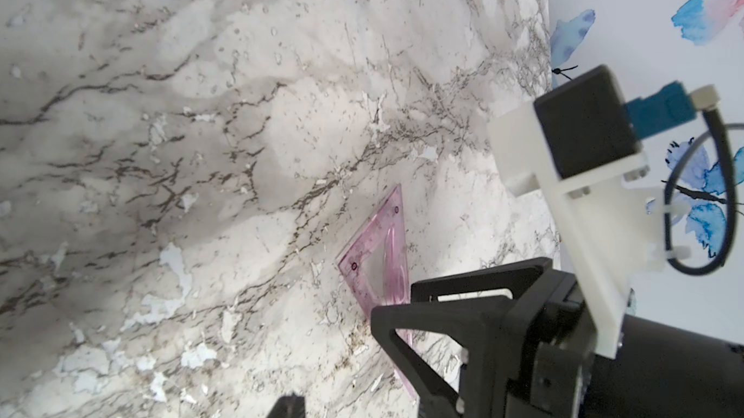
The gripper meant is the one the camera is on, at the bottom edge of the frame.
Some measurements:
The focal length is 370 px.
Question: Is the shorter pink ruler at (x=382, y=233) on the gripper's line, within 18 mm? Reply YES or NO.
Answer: NO

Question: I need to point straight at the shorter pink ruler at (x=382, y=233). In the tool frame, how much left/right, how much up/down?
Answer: Right 1.4 cm, down 2.5 cm.

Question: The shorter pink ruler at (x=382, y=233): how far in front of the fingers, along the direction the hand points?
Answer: Approx. 12.8 cm.

